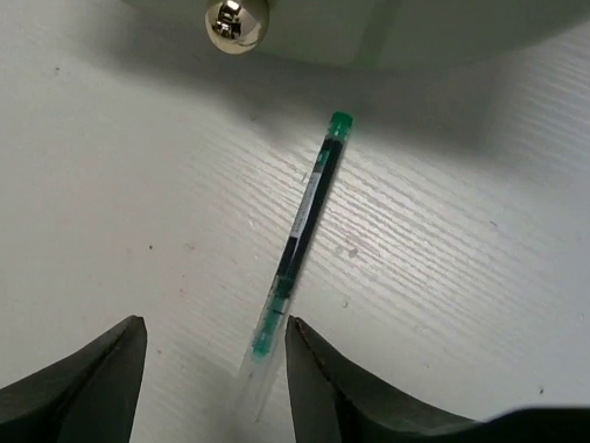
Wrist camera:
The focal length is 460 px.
How much do the fingers need to go left or right to get in line with the drawer knob located at (237, 16)? Reply in plain English. Maybe 0.7 centimetres to the right.
Ignoring left-right and up-down, how far ahead of the fingers along the approach axis is the drawer knob located at (237, 16)? Reply in plain English. That'd be 8.4 centimetres.
